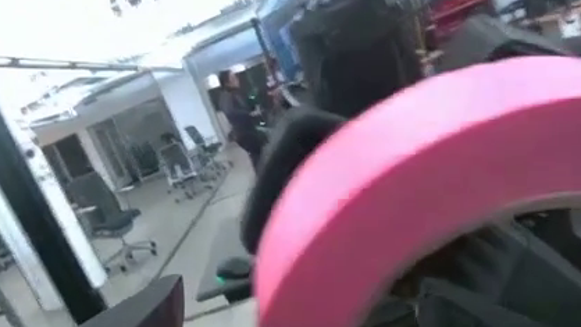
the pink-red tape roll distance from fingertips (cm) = 5.8
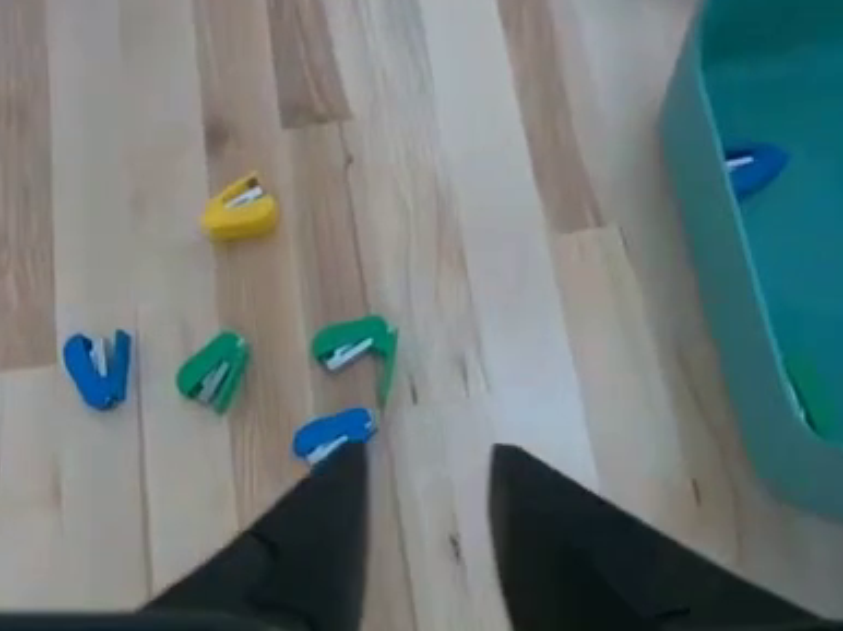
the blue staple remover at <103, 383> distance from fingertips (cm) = 27.6
